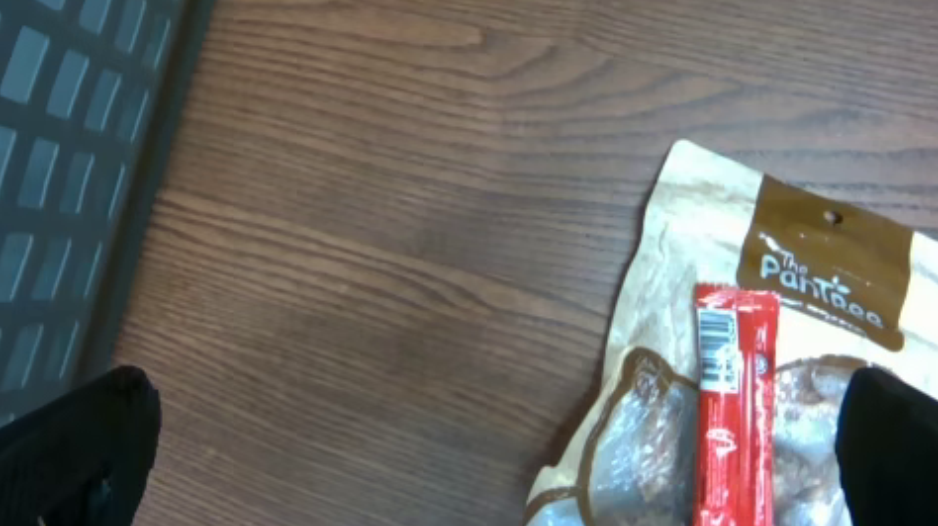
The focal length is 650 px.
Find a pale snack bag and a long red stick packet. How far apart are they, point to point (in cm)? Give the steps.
Pale snack bag: pixel (893, 303), depth: about 26.8 cm
Long red stick packet: pixel (735, 311), depth: about 26.4 cm
Offset across the image: about 6.9 cm
Depth offset = 26.8 - 26.4 = 0.4 cm
Straight-line distance = sqrt(offset across the image^2 + depth offset^2) = sqrt(6.9^2 + 0.4^2) = 6.9 cm
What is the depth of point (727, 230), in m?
0.282
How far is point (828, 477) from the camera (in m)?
0.088
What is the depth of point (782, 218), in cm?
28.7
